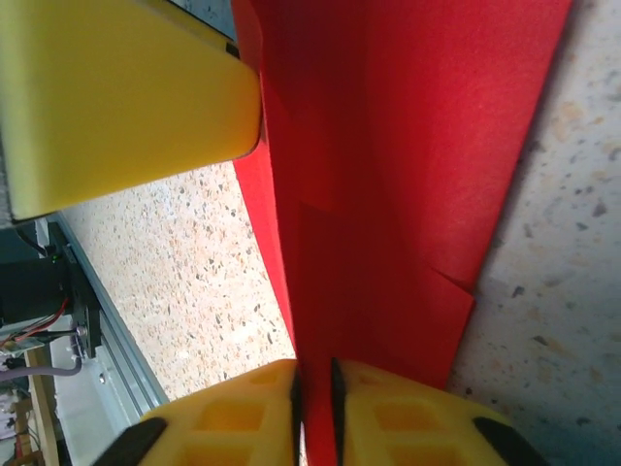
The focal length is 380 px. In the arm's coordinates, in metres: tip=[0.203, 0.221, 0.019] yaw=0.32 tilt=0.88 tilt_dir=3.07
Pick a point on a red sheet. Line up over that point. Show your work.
Red sheet: at (400, 102)
Spot straight below the gripper: (317, 378)
Offset right in the picture ≈ 0.016 m
Offset up in the picture ≈ 0.064 m
Picture right, in the arm's axes = (cos(yaw), sin(yaw)) = (cos(0.32), sin(0.32)) = (0.949, 0.315)
Picture up, in the arm's axes = (-sin(yaw), cos(yaw)) = (-0.315, 0.949)
Move = offset right · picture right + offset up · picture up = 0.016 · (0.949, 0.315) + 0.064 · (-0.315, 0.949) = (-0.005, 0.066) m
New position = tip + move = (0.203, 0.221) + (-0.005, 0.066) = (0.198, 0.287) m
Length of the move = √((-0.005)² + 0.066²) = 0.066 m
Lined up before moving (within 0.02 m)? 0.066 ≥ 0.02, so no
